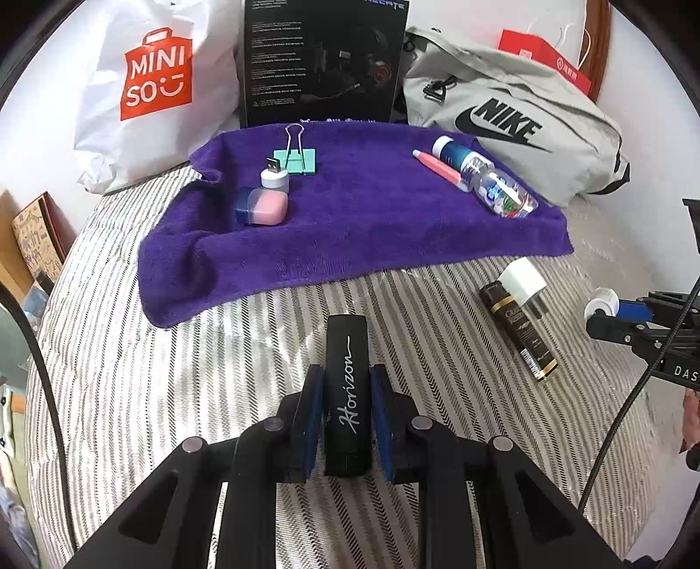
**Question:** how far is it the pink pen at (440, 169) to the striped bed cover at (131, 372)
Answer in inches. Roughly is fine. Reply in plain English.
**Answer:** Somewhere around 13 in.

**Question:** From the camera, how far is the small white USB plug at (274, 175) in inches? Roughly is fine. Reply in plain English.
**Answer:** 8 in.

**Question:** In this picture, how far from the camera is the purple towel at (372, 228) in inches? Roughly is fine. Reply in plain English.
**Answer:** 6 in or so.

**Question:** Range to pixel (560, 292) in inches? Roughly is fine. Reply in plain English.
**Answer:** I'd say 7 in.

